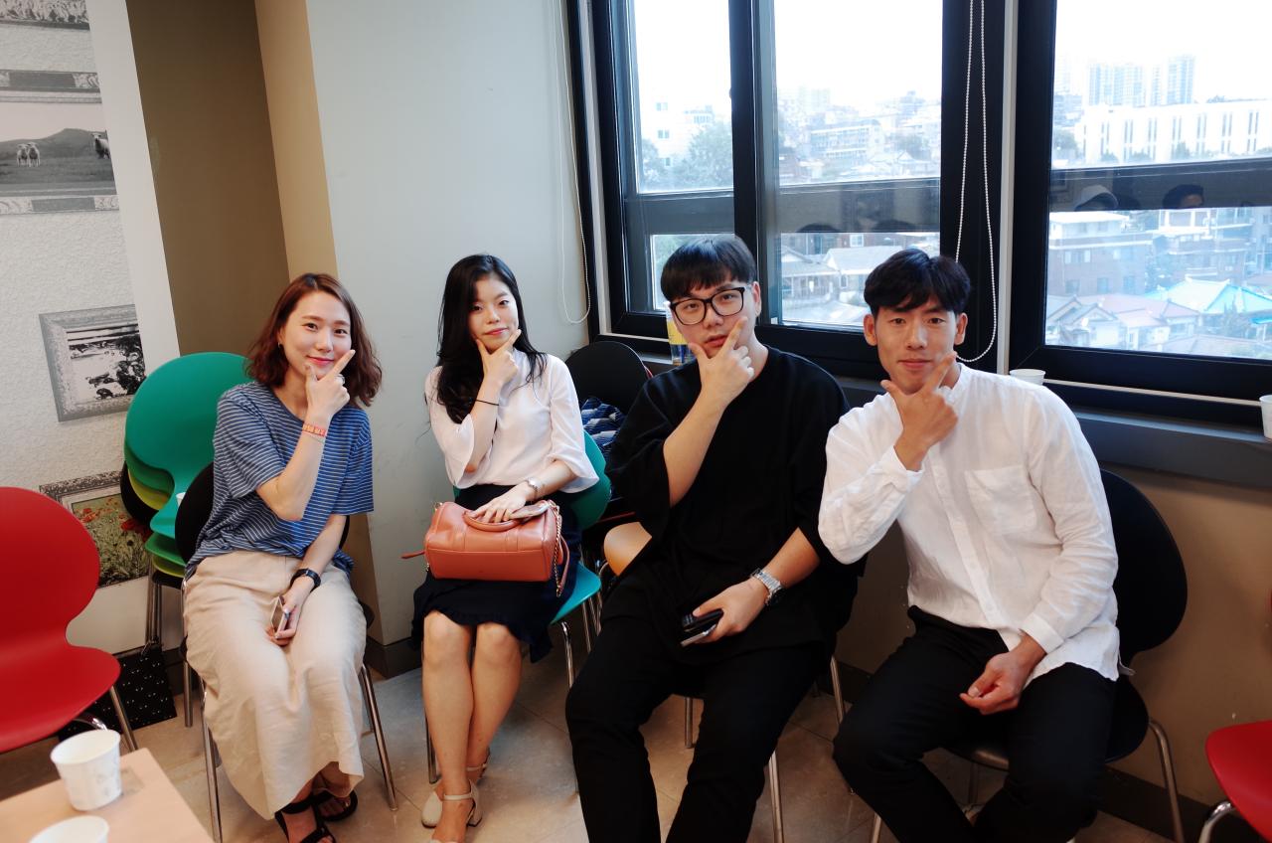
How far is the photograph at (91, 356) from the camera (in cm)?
274.0
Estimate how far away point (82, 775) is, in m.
1.137
